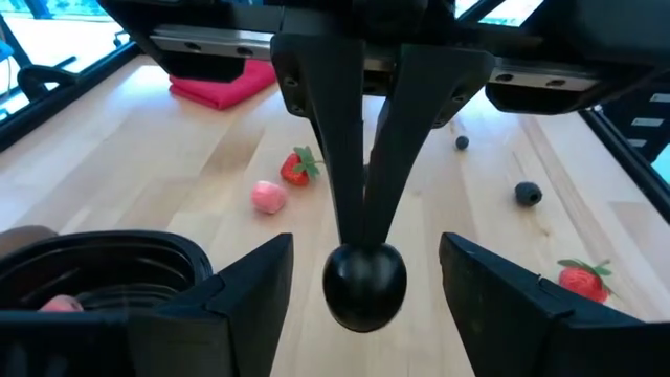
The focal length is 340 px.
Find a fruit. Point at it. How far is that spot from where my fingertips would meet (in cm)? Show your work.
Where the fingertips would meet: pixel (369, 251), depth ~ 11.0 cm
Fruit: pixel (364, 287), depth ~ 9.9 cm
Forward = object depth - fingertip depth = 9.9 - 11.0 = -1.1 cm
Right of the fingertips ~ -0.2 cm
Down from the fingertips ~ 0.9 cm
Straight-line distance = sqrt(forward**2 + right**2 + down**2) = sqrt((-1.1)**2 + (-0.2)**2 + 0.9**2) = 1.4 cm
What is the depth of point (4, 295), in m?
0.23
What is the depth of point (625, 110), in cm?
56.2
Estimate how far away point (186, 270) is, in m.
0.24
